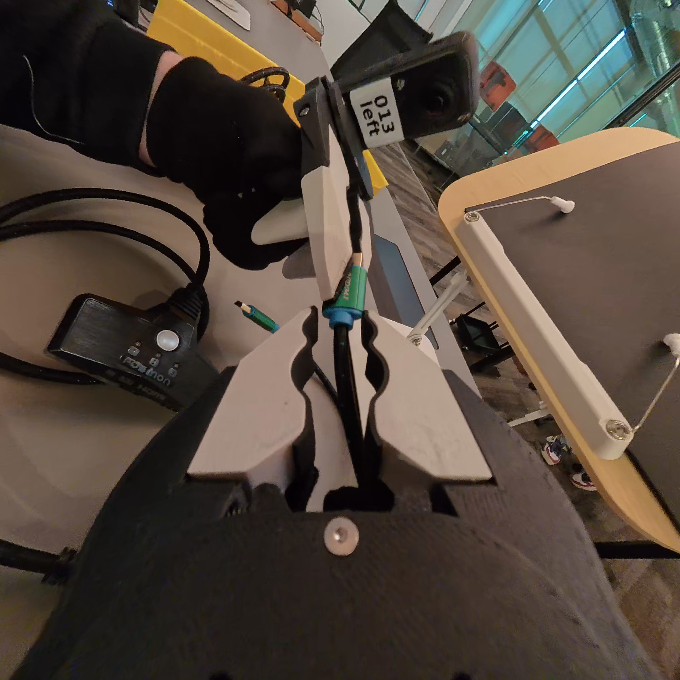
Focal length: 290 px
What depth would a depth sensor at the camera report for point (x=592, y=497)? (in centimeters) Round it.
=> 200
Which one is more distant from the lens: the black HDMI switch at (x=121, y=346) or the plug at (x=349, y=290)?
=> black HDMI switch
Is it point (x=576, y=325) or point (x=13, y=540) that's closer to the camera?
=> point (x=13, y=540)
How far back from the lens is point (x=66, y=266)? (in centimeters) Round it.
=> 22
